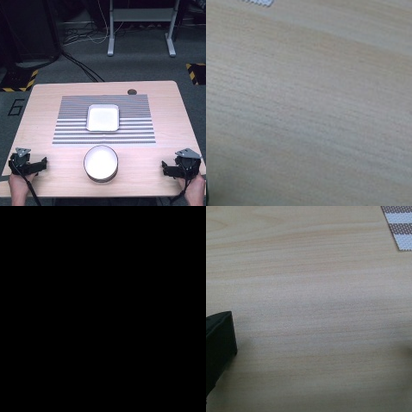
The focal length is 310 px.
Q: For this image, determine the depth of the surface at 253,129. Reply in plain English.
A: The camera sees the surface at 253,129 at a depth of 110 millimetres.
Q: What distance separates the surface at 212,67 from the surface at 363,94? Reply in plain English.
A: The surface at 212,67 and the surface at 363,94 are 60 millimetres apart.
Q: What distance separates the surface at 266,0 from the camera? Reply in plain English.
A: The z-distance from the camera to the surface at 266,0 is 144 millimetres.
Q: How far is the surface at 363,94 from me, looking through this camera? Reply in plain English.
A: The photo places the surface at 363,94 at a depth of 118 millimetres.
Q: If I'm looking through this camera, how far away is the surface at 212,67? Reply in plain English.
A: Relative to the camera, the surface at 212,67 sits at a depth of 124 millimetres.
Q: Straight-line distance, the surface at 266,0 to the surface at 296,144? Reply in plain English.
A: The segment joining the surface at 266,0 and the surface at 296,144 has a length of 72 millimetres.
